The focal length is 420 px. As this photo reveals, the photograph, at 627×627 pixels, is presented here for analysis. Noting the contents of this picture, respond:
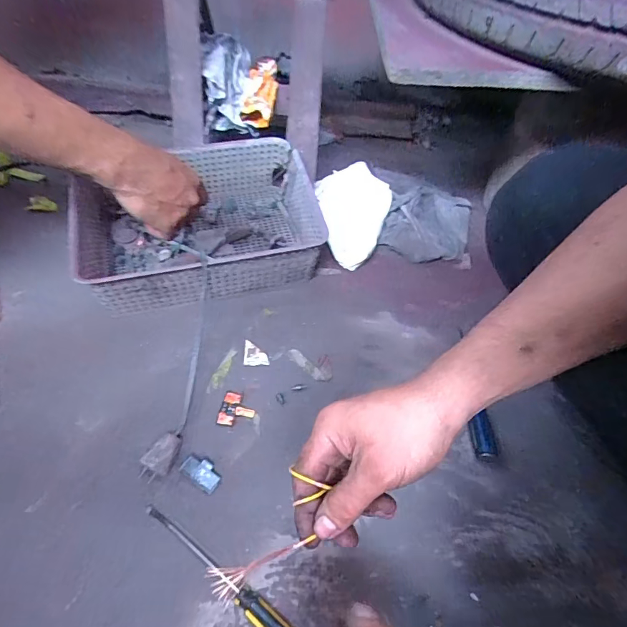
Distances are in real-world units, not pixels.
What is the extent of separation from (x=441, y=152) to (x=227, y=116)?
51.0 centimetres

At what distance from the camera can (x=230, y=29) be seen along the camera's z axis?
76.1cm

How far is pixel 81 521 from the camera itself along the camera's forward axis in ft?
1.514

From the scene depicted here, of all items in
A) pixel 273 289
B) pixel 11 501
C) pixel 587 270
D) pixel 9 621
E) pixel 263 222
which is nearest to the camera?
pixel 587 270

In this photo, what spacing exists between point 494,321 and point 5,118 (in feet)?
1.403

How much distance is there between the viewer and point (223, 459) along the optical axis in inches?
19.98

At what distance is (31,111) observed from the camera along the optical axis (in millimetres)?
365

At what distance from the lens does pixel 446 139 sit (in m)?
1.000

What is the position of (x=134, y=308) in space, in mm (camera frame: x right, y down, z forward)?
(-255, -7, 602)

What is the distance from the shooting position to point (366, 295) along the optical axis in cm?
67.5

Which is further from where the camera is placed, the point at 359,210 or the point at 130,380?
the point at 359,210

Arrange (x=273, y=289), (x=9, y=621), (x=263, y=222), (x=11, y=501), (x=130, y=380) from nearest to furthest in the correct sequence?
(x=9, y=621)
(x=11, y=501)
(x=130, y=380)
(x=273, y=289)
(x=263, y=222)

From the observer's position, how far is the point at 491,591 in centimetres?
45.1

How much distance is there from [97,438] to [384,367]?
38.1cm

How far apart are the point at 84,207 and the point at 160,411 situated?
0.364m

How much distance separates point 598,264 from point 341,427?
7.79 inches

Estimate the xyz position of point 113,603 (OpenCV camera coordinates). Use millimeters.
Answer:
(-199, 289, 420)

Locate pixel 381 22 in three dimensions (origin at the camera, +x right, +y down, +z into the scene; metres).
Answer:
(0.083, -0.357, 0.517)

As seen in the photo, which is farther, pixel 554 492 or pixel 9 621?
pixel 554 492

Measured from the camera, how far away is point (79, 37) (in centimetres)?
93.6

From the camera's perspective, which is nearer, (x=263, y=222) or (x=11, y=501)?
(x=11, y=501)

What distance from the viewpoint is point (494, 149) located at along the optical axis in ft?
3.179

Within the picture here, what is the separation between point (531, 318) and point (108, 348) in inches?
20.64
